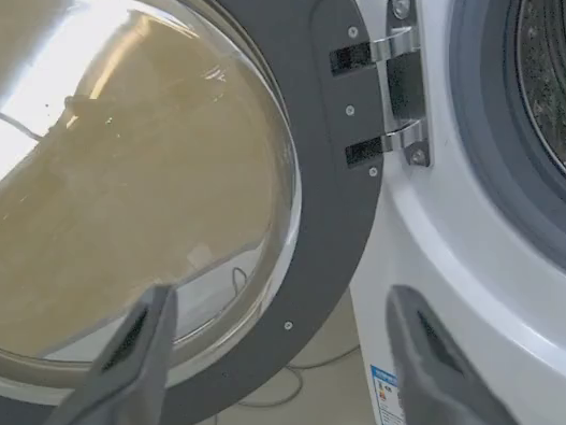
Taking pixel (x=464, y=415) as the reference, pixel (x=142, y=265) is farther away by 31 centimetres.
The distance from the camera to pixel (x=465, y=22) is 40 centimetres.
Measured from the camera, the closer of pixel (x=208, y=127) and pixel (x=351, y=208) is pixel (x=208, y=127).
Behind pixel (x=509, y=37), at a greater camera distance, sits pixel (x=396, y=248), by 11 centimetres.
